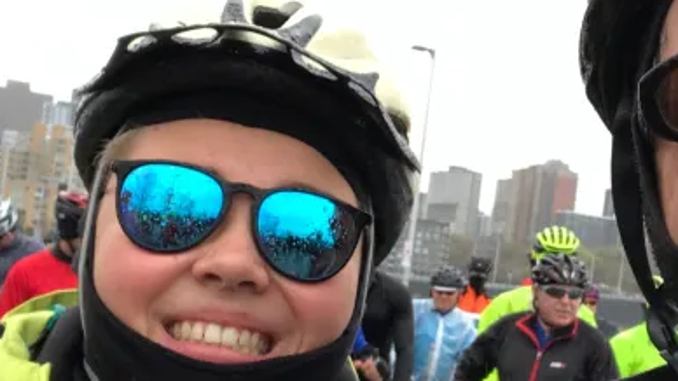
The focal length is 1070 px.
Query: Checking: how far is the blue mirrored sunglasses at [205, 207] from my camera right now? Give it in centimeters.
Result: 59.3 cm
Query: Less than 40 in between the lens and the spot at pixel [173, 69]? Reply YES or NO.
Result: YES
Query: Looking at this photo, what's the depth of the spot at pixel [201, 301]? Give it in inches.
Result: 22.8 in
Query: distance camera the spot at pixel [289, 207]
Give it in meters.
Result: 0.603 m
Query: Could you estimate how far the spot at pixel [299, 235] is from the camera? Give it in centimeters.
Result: 60.4 cm
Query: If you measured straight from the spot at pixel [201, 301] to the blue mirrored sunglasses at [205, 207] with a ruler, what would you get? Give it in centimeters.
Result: 5.3 cm
